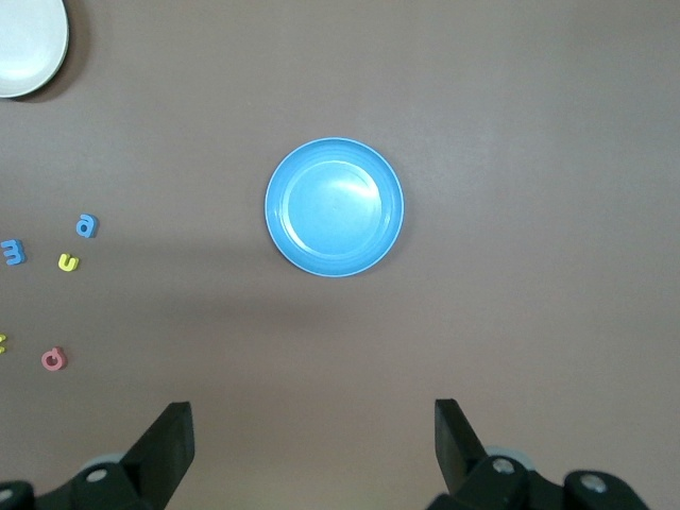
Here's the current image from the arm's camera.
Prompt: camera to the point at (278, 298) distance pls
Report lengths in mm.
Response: 630

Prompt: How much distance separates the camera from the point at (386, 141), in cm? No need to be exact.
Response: 59

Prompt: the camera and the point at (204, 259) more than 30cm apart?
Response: Yes

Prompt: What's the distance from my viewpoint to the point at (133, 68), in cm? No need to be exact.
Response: 59

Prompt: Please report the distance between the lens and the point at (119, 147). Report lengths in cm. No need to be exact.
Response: 60

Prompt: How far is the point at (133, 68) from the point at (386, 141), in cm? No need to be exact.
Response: 38

